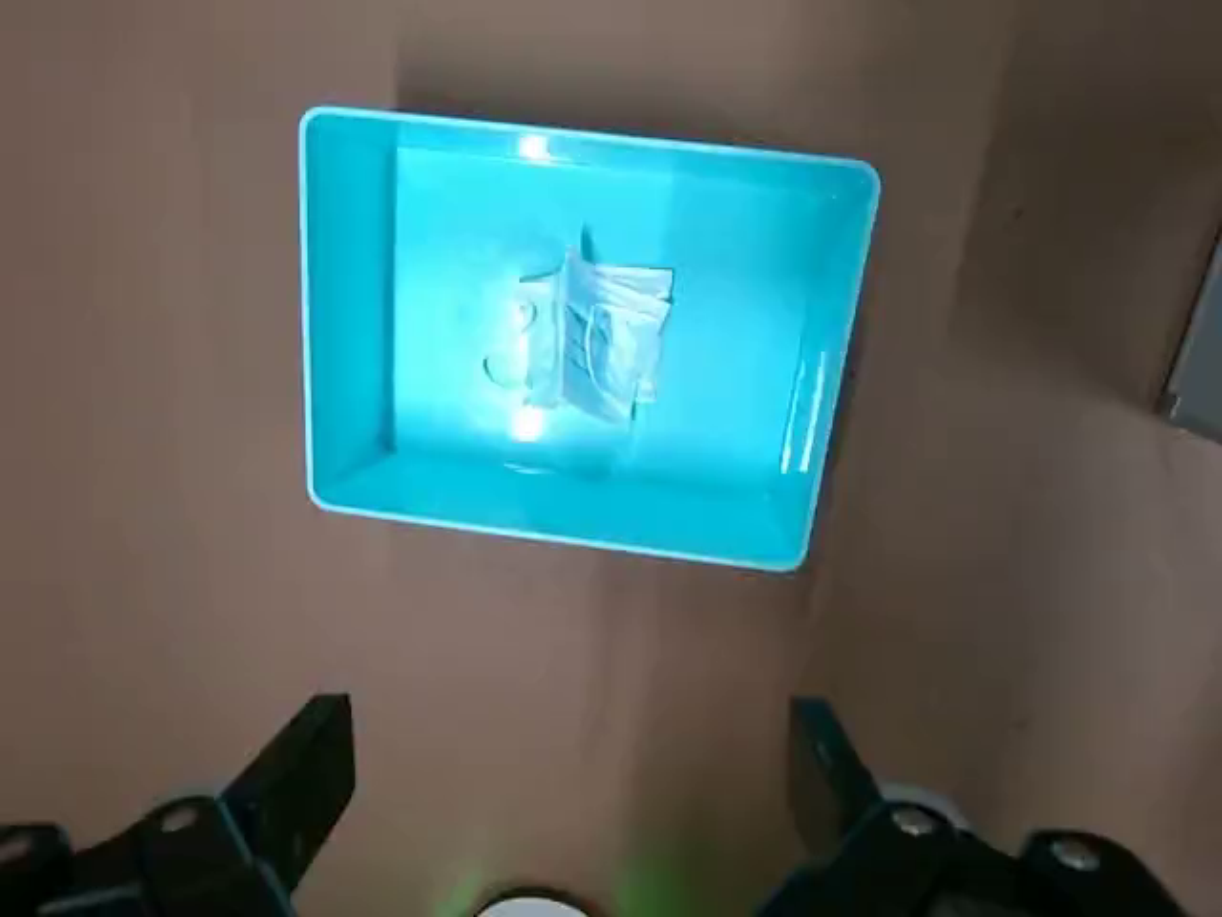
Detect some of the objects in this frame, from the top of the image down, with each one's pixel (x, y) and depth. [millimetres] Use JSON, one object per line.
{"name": "blue plastic tray", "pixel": [417, 230], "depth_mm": 510}
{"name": "crumpled face mask", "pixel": [594, 333], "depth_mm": 515}

